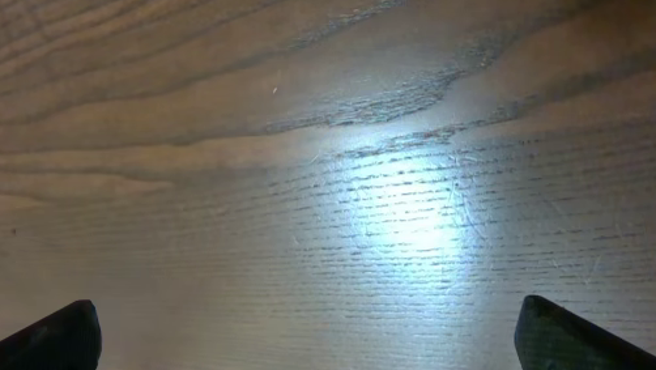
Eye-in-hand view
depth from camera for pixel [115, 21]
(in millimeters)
173 millimeters, roughly.
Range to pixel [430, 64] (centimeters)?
Around 14.6 centimeters.
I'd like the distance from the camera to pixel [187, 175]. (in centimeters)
Around 20.8 centimeters.
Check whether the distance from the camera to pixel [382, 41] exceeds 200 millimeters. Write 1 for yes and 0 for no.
0
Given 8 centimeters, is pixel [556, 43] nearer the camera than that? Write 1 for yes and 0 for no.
0
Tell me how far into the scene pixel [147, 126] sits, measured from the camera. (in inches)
Approximately 7.8 inches.
